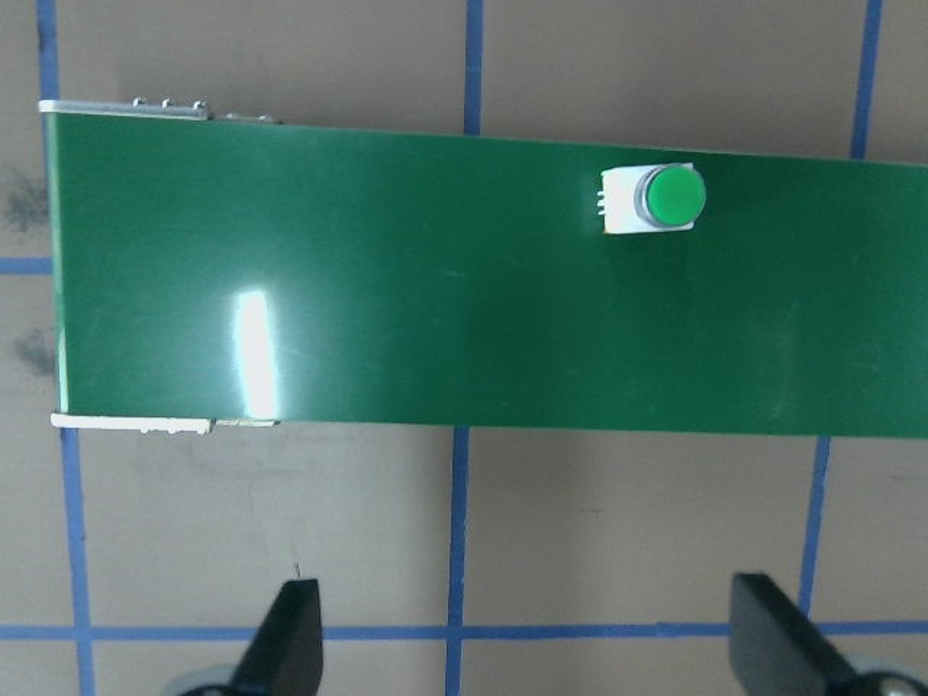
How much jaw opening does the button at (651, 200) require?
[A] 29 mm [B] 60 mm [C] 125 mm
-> [A]
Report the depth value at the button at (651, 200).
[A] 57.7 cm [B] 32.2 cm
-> [B]
